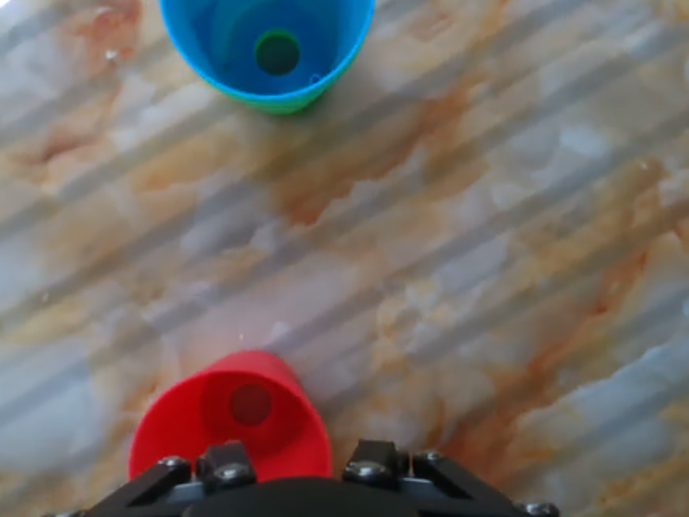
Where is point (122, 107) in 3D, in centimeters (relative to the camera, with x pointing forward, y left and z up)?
(34.6, 10.9, 7.5)

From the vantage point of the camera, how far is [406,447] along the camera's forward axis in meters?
0.361

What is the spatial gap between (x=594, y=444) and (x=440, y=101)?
19.0cm

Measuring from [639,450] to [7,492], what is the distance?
0.319 m

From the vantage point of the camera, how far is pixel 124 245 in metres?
0.348

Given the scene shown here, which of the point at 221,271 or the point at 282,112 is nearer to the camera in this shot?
the point at 282,112

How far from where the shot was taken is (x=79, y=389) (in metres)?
0.349

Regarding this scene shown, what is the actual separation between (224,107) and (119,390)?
0.151 meters

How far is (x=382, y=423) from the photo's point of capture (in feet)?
1.179

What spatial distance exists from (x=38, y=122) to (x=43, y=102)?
10 mm

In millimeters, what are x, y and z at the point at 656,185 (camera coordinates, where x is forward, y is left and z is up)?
(363, -156, 36)

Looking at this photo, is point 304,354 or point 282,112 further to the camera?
point 304,354

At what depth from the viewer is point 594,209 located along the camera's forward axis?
1.185 ft

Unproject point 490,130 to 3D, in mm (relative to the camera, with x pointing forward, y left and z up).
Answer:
(357, -73, 64)

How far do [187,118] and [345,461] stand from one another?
18.9 centimetres

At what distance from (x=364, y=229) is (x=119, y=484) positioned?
0.177 meters

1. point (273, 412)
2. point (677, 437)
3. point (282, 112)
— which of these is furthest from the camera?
point (677, 437)

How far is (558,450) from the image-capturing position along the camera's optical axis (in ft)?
1.198

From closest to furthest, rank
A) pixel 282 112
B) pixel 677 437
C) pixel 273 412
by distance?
pixel 282 112 < pixel 273 412 < pixel 677 437

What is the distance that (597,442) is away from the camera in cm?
36.6

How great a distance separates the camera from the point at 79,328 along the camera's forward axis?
13.70 inches

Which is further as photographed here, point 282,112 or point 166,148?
point 166,148

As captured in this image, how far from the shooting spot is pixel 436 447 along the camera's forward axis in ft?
1.186
